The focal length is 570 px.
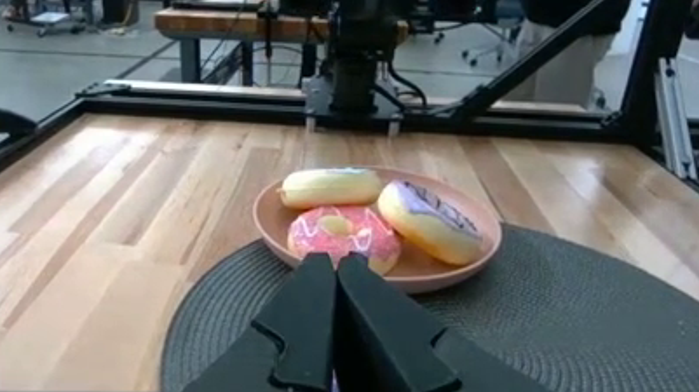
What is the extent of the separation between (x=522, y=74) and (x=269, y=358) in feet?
2.367

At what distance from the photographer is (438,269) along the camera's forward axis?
415mm

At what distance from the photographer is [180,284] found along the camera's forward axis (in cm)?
39.2

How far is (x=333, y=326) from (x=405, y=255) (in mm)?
346

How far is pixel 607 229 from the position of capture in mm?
529

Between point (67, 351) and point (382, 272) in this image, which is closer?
point (67, 351)

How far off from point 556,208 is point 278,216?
0.907 ft

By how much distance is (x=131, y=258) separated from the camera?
41.7 centimetres

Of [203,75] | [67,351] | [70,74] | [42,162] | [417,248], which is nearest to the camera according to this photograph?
[67,351]

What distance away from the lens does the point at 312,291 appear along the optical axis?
0.282 feet

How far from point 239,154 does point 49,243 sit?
254 millimetres

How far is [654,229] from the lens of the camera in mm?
536

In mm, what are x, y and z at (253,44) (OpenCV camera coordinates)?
(-319, -500, 1832)

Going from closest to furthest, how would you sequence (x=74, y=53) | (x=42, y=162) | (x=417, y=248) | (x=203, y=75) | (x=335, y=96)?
1. (x=417, y=248)
2. (x=42, y=162)
3. (x=335, y=96)
4. (x=203, y=75)
5. (x=74, y=53)

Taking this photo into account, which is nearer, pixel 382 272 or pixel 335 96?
pixel 382 272

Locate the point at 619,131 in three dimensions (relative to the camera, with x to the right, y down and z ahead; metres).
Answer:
(0.338, -0.082, 0.750)

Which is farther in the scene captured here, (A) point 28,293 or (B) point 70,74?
(B) point 70,74

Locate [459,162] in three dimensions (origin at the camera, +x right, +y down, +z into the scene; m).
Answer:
(0.122, -0.038, 0.655)

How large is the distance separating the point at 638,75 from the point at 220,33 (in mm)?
1173

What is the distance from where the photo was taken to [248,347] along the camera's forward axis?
0.067 meters

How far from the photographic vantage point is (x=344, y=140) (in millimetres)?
706

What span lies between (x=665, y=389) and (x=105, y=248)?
385 millimetres

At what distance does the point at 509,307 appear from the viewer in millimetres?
395
